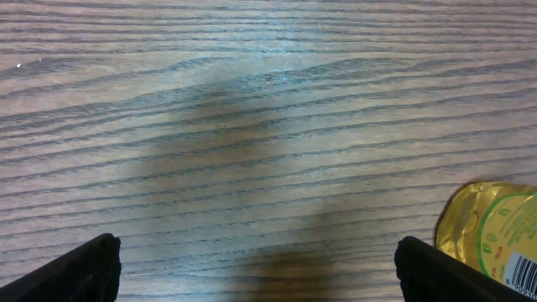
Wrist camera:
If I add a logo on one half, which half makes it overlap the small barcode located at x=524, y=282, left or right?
Right
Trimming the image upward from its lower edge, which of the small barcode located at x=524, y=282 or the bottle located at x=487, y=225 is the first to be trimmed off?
The small barcode
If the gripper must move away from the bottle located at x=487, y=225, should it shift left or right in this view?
Left
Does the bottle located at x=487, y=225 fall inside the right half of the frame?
Yes
